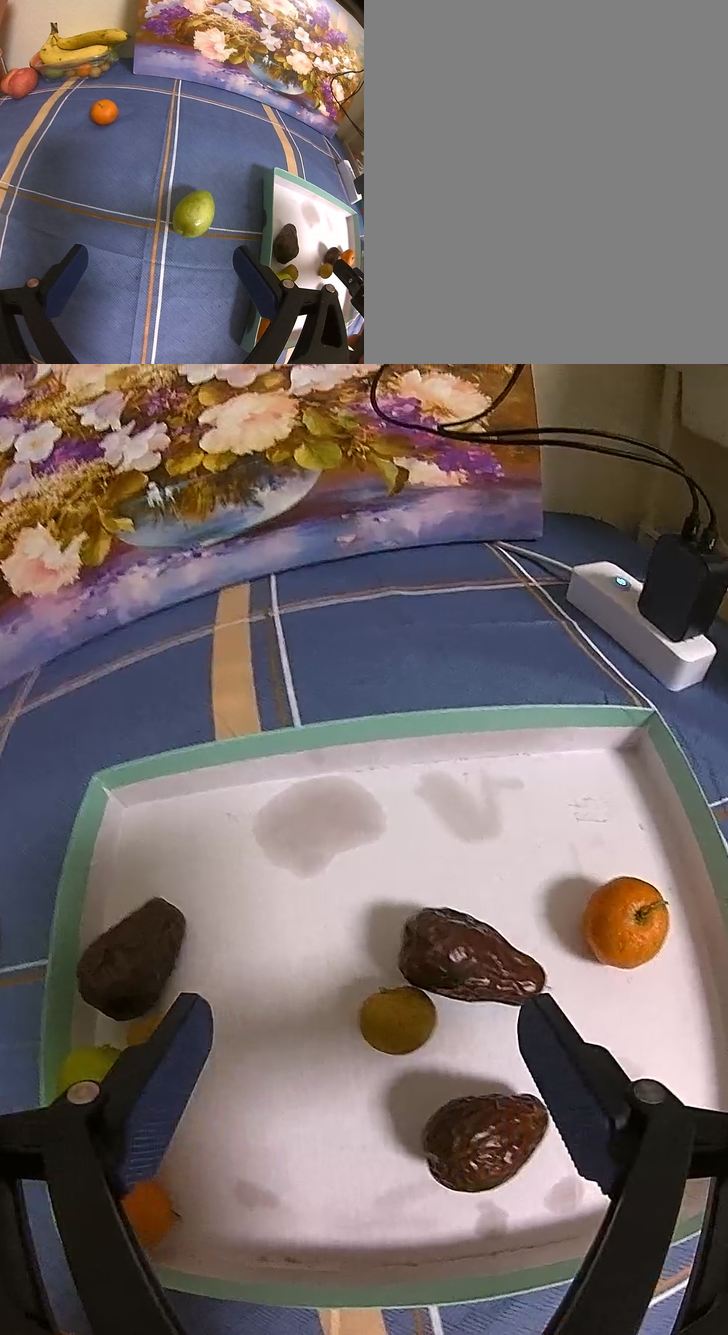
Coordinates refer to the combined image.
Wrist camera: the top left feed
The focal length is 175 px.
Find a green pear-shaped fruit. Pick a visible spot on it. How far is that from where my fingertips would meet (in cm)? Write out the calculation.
Where the fingertips would meet: at (158, 239), depth ≈ 13.1 cm
Green pear-shaped fruit: at (194, 214), depth ≈ 15.4 cm
Forward = object depth − fingertip depth = 15.4 − 13.1 = 2.3 cm
Right of the fingertips ≈ 3.3 cm
Down from the fingertips ≈ -1.6 cm
Total distance = √(forward² + right² + down²) = √(2.3² + 3.3² + (-1.6)²) = 4.3 cm
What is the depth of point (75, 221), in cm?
17.3
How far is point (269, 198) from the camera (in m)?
0.183
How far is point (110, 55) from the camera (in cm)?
26.8
